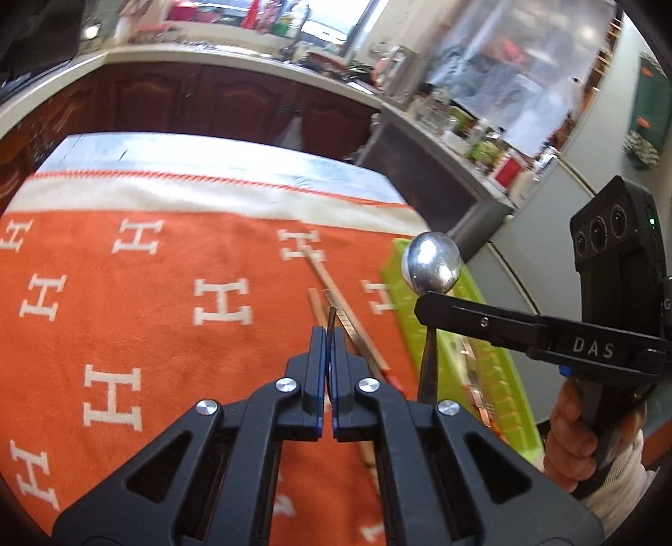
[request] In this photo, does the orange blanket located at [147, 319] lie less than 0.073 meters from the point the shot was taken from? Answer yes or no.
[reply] no
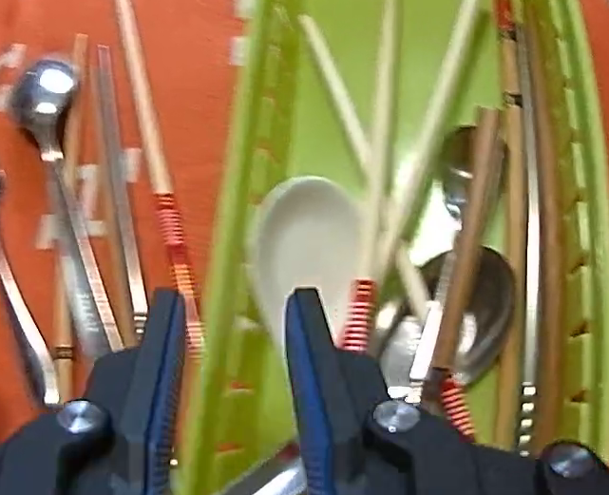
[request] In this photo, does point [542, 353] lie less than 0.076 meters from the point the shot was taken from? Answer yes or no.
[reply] no
